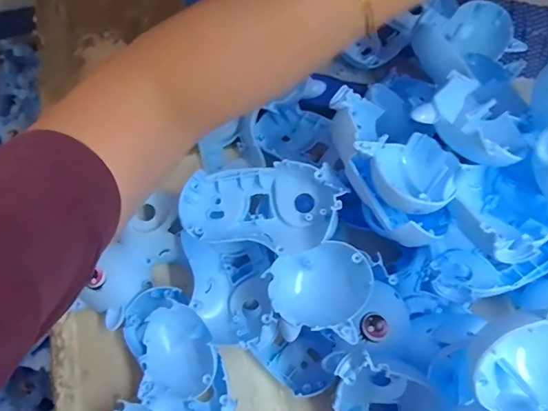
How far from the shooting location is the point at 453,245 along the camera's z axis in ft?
1.156

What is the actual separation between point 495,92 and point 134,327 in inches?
14.32

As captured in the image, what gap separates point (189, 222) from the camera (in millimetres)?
345

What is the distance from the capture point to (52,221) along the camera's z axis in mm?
213

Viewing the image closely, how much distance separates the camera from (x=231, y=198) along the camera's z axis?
1.192 feet

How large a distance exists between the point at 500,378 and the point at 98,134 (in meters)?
0.262

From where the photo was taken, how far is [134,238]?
395mm

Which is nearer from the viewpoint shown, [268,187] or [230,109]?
[230,109]

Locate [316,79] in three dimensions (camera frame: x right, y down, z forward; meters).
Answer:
(0.039, -0.115, 0.410)

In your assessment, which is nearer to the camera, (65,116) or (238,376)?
(65,116)

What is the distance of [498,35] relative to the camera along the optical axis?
429 millimetres

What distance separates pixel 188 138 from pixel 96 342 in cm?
22.1

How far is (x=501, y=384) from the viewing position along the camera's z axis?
0.248m

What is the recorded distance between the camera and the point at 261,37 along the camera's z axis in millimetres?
262

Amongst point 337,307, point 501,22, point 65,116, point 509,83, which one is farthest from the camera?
point 501,22

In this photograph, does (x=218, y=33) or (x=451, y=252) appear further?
(x=451, y=252)

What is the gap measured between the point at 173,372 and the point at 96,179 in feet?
0.664

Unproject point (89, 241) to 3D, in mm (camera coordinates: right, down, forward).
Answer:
(-94, 18, 225)

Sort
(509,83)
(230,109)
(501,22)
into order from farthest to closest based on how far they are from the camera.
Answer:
(501,22) → (509,83) → (230,109)

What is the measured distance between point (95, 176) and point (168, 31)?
0.099 meters

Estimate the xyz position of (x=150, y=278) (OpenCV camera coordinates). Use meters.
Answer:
(-0.110, 0.066, 0.397)

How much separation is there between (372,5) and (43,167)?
0.672 feet

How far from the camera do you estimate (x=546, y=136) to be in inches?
11.20
